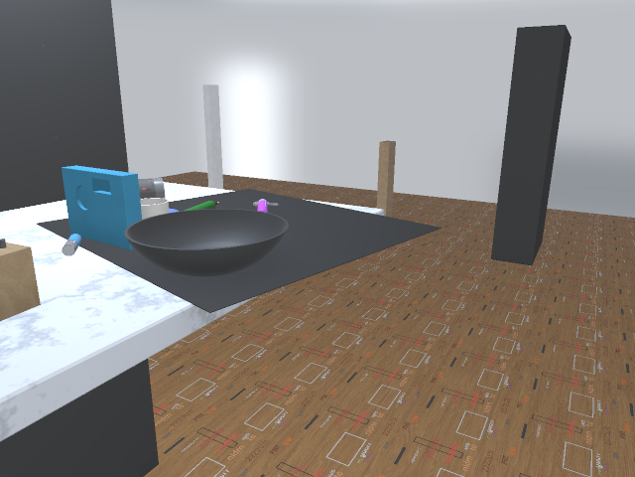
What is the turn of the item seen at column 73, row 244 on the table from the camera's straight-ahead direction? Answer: 17°
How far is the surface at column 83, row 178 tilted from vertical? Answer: 0°
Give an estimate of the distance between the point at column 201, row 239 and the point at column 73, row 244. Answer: 5.9 in
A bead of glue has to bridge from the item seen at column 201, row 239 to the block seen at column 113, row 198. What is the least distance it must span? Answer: 1.3 in
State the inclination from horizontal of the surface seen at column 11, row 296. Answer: 90°
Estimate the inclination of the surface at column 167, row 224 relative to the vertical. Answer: 30°
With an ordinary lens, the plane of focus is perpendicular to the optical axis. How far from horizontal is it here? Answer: 74°
